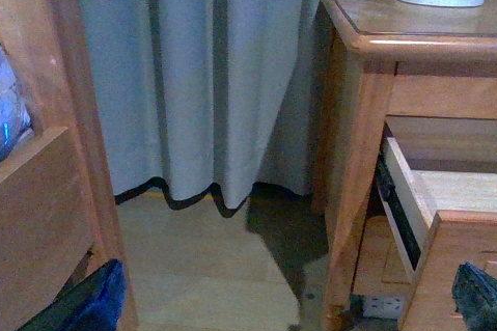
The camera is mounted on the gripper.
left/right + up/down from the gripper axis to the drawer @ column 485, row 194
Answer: 0.255 metres to the right and 0.166 metres down.
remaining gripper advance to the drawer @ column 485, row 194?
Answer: About 0.321 metres.
